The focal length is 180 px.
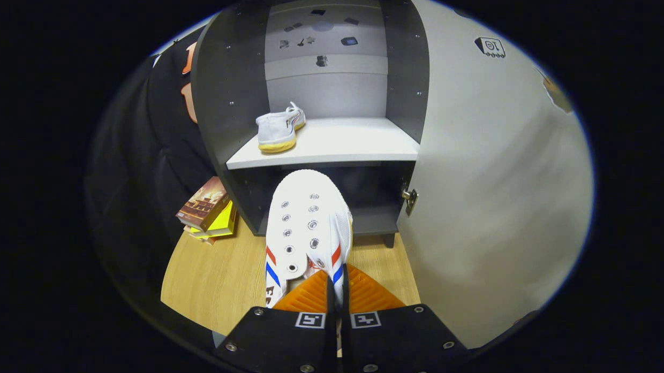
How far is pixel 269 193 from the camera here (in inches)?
18.04

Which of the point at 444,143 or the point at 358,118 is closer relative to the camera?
the point at 444,143

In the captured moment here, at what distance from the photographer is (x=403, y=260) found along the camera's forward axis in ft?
1.352

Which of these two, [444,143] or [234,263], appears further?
[234,263]

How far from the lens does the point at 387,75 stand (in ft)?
1.222

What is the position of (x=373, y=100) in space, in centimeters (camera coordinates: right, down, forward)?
(11.3, -27.9, 43.1)

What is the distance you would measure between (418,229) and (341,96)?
0.422 m

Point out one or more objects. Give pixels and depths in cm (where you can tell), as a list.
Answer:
- shoe cabinet (217,103): 21.1 cm
- metal hinge (410,199): 30.7 cm
- white shoe (306,231)
- wooden counter (217,274): 36.5 cm

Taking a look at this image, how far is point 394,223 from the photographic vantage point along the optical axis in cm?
38.4

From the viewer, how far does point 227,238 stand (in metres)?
0.483

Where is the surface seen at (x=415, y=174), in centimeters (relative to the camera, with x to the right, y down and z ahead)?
(14.6, -2.6, 28.4)

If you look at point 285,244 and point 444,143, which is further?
point 444,143

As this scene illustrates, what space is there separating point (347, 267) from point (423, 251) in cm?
19.9

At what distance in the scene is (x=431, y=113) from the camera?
208mm

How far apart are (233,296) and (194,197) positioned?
43.0 cm

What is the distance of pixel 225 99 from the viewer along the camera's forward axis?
0.764ft

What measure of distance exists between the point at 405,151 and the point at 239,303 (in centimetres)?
54.0

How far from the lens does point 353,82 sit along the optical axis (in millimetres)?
396
